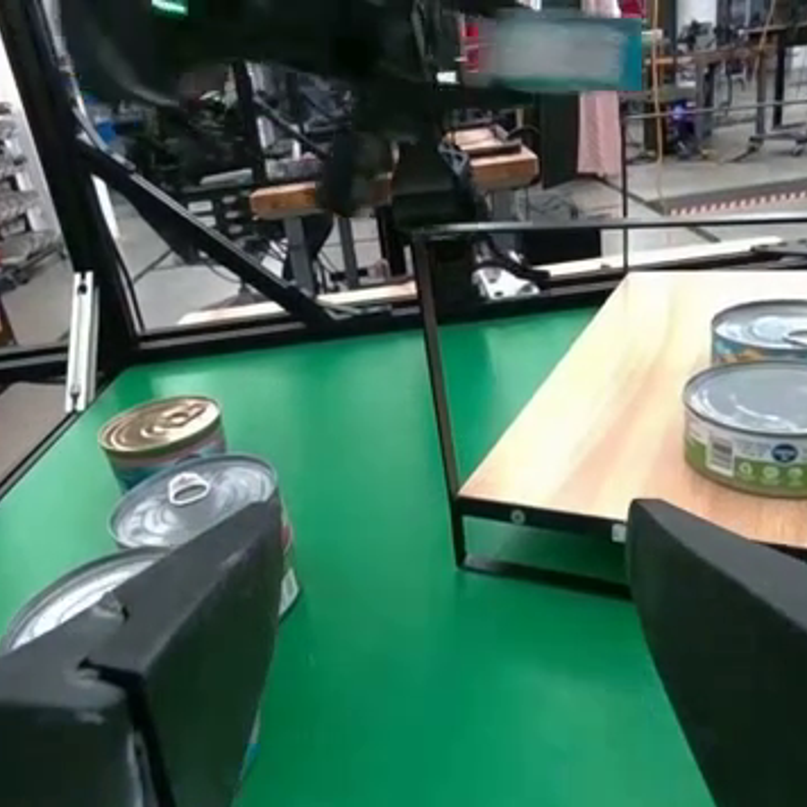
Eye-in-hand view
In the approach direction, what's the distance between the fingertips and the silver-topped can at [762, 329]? 31.0 centimetres.
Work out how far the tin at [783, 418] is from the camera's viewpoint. 32.6 centimetres.
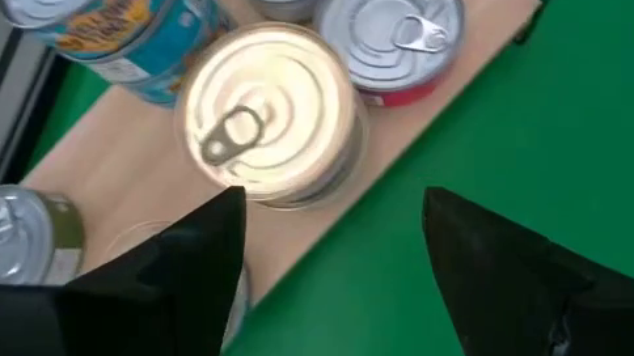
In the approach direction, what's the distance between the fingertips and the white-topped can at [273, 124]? 9.2 centimetres.
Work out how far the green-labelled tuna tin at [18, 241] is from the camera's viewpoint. 28.7 centimetres.
